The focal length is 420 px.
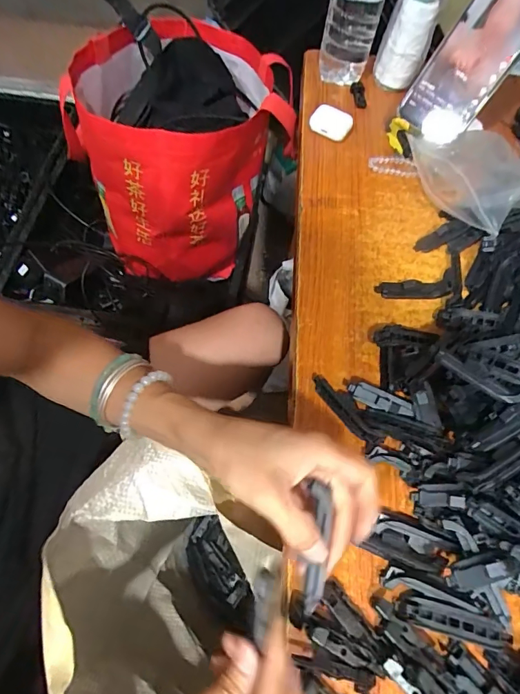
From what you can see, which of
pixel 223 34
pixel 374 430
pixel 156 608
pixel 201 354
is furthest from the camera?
pixel 223 34

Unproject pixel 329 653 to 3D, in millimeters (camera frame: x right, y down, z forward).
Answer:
(46, 204, 281)

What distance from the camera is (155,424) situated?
297 mm

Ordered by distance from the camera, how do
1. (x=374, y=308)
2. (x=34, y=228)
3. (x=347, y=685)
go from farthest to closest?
(x=34, y=228) > (x=374, y=308) > (x=347, y=685)

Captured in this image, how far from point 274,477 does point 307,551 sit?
0.049 metres

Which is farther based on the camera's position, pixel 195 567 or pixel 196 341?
pixel 195 567

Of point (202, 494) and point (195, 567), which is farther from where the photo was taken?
point (195, 567)

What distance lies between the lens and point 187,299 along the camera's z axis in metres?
0.691

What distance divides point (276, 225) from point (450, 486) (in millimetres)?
950

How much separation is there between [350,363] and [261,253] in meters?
0.853

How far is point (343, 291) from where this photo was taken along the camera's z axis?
1.406 ft

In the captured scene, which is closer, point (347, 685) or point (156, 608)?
point (347, 685)

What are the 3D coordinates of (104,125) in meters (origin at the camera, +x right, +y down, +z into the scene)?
(-0.194, -0.277, 0.528)

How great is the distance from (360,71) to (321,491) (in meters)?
0.570

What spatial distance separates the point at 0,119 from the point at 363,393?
3.369 ft

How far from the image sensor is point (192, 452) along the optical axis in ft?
0.906

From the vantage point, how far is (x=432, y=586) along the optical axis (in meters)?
0.296

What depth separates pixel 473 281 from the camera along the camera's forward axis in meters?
0.442

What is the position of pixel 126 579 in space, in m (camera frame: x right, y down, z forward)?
(-0.146, 0.255, 0.463)

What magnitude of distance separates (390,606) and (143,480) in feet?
0.816

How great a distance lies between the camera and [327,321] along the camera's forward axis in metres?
0.413

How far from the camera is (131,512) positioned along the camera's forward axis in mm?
413

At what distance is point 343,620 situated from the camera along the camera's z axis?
0.290 m
